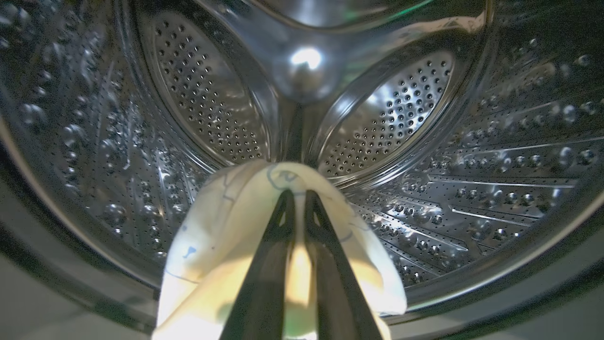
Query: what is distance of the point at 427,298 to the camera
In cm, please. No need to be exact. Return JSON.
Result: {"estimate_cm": 17}
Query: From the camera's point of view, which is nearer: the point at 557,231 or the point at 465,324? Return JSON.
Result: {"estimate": "point at 557,231"}
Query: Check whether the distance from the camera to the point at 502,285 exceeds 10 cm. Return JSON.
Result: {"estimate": true}
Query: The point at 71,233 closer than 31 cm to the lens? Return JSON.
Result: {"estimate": true}
